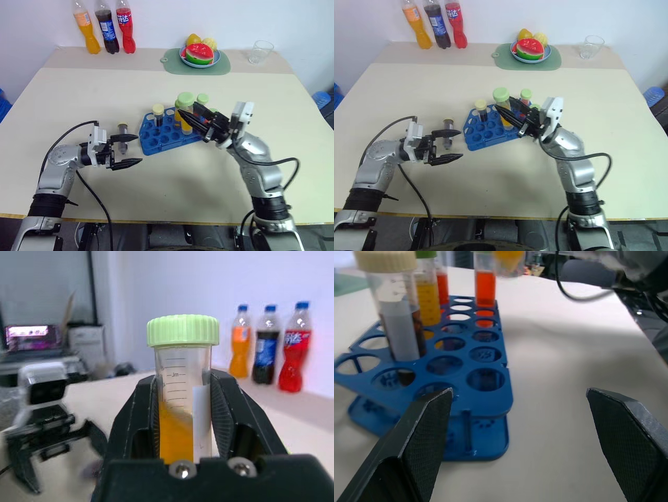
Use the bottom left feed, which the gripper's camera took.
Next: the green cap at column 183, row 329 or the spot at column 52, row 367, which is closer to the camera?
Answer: green cap at column 183, row 329
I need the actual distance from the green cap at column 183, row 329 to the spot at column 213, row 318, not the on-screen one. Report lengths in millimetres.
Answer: 16
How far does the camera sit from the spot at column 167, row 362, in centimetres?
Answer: 9.0
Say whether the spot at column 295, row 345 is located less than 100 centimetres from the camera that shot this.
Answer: Yes
